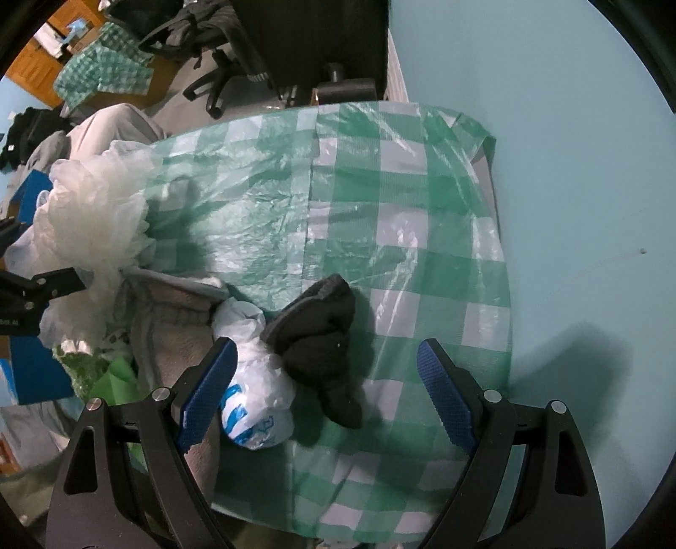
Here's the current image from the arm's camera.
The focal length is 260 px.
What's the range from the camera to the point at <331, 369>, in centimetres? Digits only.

13.8

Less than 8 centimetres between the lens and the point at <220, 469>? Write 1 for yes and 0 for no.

0

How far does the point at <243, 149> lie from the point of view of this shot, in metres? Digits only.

0.199

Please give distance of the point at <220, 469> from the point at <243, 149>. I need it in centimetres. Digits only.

28.0

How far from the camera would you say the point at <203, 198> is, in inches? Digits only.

7.9

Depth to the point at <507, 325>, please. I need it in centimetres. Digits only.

14.5

